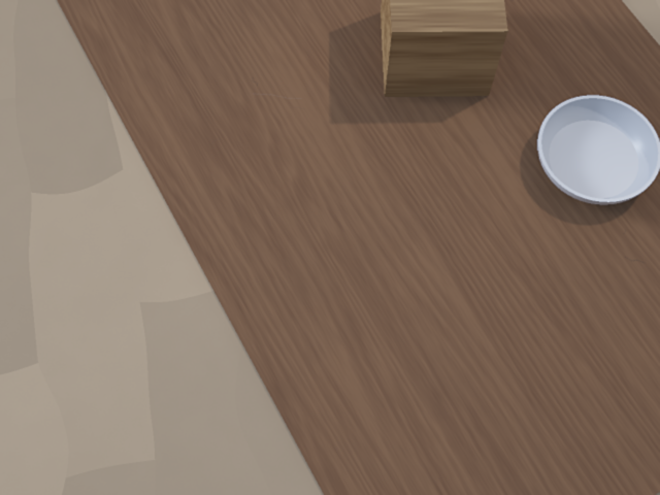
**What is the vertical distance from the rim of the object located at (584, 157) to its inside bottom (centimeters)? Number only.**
1.2

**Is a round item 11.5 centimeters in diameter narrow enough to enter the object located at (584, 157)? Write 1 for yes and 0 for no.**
0

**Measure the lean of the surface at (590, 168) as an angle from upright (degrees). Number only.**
90

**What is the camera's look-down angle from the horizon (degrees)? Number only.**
66

